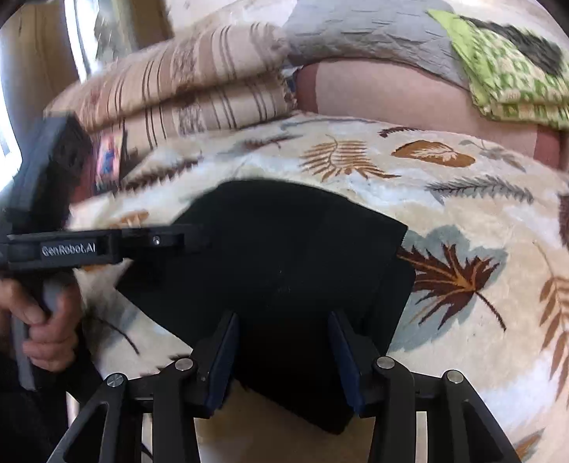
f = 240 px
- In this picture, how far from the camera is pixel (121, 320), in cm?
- 17.5 cm
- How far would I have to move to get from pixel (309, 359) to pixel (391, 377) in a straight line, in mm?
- 46 mm
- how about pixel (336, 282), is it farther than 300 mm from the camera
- no
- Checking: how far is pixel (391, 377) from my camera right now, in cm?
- 6.1 cm
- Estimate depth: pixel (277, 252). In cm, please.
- 13.9 cm
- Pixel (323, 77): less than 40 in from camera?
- yes
